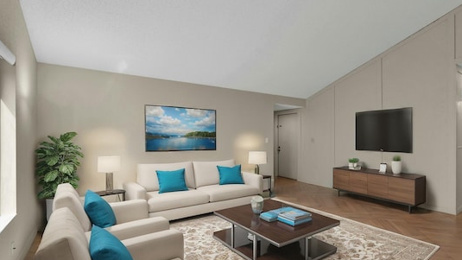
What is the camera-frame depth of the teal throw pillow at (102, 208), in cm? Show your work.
Opposite edges: (88, 189), (108, 227)
Real span across the line of sight ≈ 38.7 cm
Apparent span = √((108 - 88)² + (227 - 189)²) = 43 px
Focal length ≈ 260 px
Depth = focal length × real span / apparent span = 260 × 38.7 / 43 = 234.0 cm
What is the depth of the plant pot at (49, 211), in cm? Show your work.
Opposite edges: (47, 198), (48, 220)
Real span across the line of sight ≈ 29.8 cm
Apparent span = √((48 - 47)² + (220 - 198)²) = 22 px
Depth = focal length × real span / apparent span = 260 × 29.8 / 22 = 352.2 cm
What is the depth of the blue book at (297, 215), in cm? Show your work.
Opposite edges: (283, 211), (310, 218)
Real span across the line of sight ≈ 30.3 cm
Apparent span = √((310 - 283)² + (218 - 211)²) = 28 px
Depth = focal length × real span / apparent span = 260 × 30.3 / 28 = 281.4 cm
